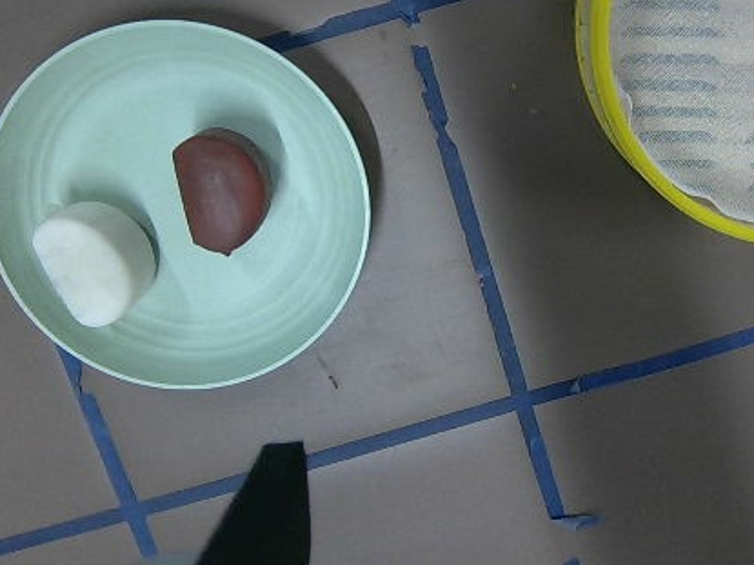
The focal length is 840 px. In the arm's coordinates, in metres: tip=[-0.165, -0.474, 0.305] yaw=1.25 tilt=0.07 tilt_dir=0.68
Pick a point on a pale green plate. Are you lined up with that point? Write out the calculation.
Pale green plate: at (95, 124)
Going straight down, the gripper lands at: (487, 178)
Offset right in the image ~ -0.210 m
Offset up in the image ~ 0.036 m
Image right, in the arm's axes = (cos(yaw), sin(yaw)) = (cos(1.25), sin(1.25)) = (0.315, 0.949)
Image up, in the arm's axes = (-sin(yaw), cos(yaw)) = (-0.949, 0.315)
Move = offset right * image right + offset up * image up = -0.210 * (0.315, 0.949) + 0.036 * (-0.949, 0.315) = (-0.100, -0.188) m
Goal = tip + move = (-0.165, -0.474) + (-0.100, -0.188) = (-0.265, -0.662) m
Distance to move = sqrt((-0.100)**2 + (-0.188)**2) = 0.213 m
Lined up (within 0.02 m)? 0.213 >= 0.02, so no
